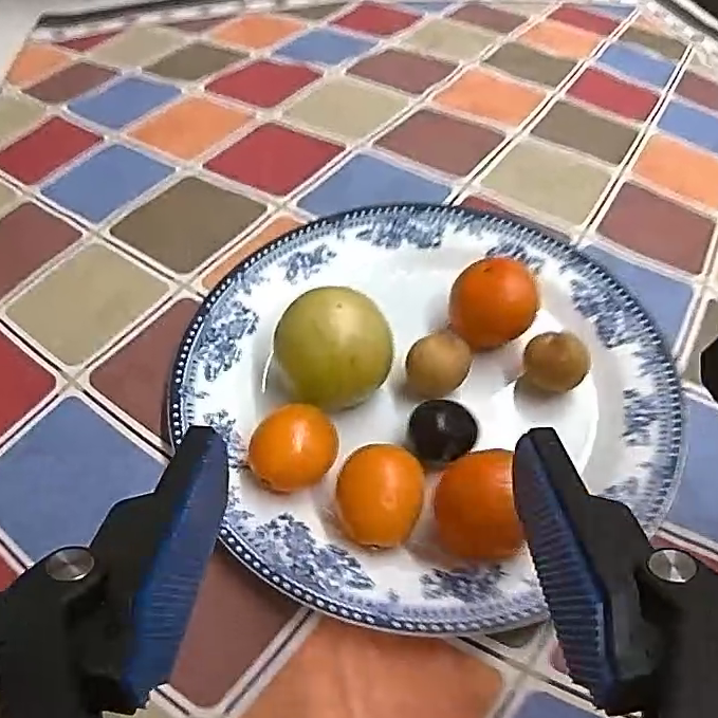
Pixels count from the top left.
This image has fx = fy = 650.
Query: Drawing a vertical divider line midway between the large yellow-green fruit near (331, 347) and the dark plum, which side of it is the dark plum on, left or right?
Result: right
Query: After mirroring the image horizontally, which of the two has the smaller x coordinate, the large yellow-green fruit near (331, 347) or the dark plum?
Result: the dark plum
